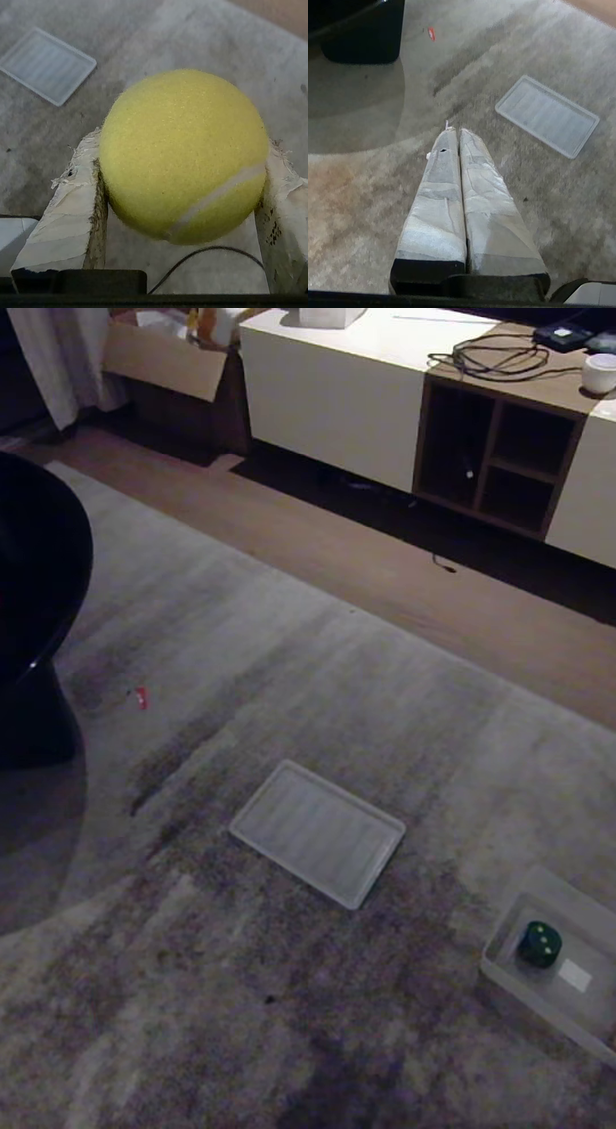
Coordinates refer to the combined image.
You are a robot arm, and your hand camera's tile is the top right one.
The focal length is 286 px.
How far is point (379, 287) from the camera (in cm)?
63.8
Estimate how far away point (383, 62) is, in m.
0.945
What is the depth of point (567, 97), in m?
0.902
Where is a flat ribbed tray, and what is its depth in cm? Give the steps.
Pixel: (546, 115)
Edge pixels: (509, 90), (587, 140)
Apparent size = sqrt((587 - 509)^2 + (140 - 90)^2) = 93 px
Actual size ≈ 27.6 cm
Depth = focal length * actual size / apparent size = 286 * 27.6 / 93 = 84.9 cm
